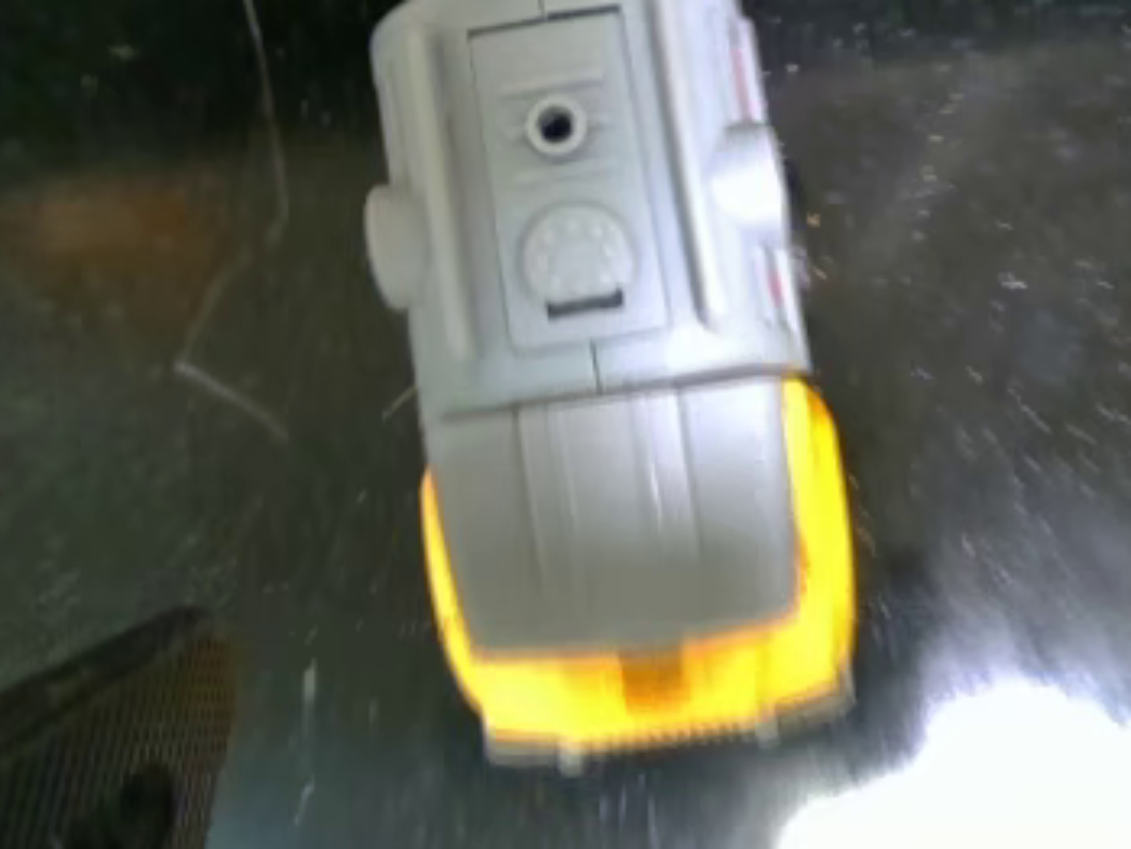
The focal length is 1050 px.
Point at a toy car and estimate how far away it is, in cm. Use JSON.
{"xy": [607, 406], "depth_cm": 11.5}
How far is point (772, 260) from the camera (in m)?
0.123
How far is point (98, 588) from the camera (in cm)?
18.1
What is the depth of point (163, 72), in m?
0.191
